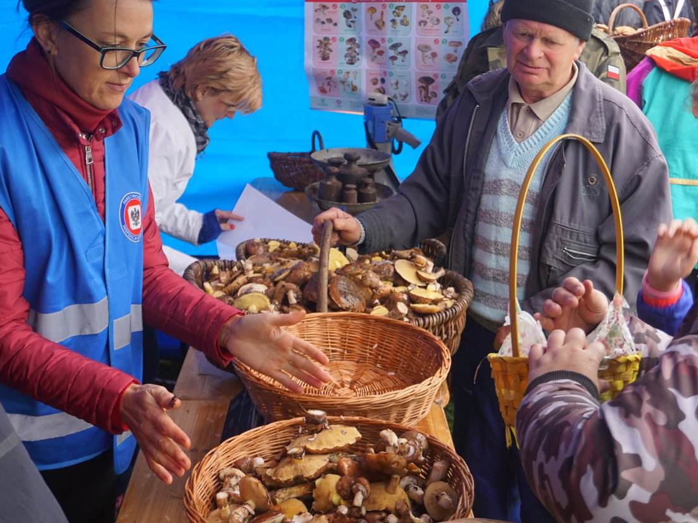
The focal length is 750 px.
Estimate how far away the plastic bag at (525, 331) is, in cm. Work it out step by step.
Edges: (527, 312), (504, 356)
True size ≈ 10.4 cm
Apparent size = √((527 − 504)² + (356 − 312)²) = 50 px
Distance from the camera = focal length × true size / apparent size = 750 × 10.4 / 50 = 156.0 cm
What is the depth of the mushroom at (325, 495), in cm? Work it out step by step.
Edges: (327, 473), (327, 512)
True size ≈ 7.5 cm
Apparent size = 512 − 473 = 39 px
Distance from the camera = focal length × true size / apparent size = 750 × 7.5 / 39 = 144.2 cm
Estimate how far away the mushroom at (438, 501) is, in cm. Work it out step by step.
Edges: (440, 480), (440, 521)
True size ≈ 7.6 cm
Apparent size = 521 − 480 = 41 px
Distance from the camera = focal length × true size / apparent size = 750 × 7.6 / 41 = 139.0 cm
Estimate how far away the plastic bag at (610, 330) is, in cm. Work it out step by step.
Edges: (615, 295), (615, 358)
True size ≈ 12.2 cm
Apparent size = 358 − 295 = 63 px
Distance from the camera = focal length × true size / apparent size = 750 × 12.2 / 63 = 145.2 cm
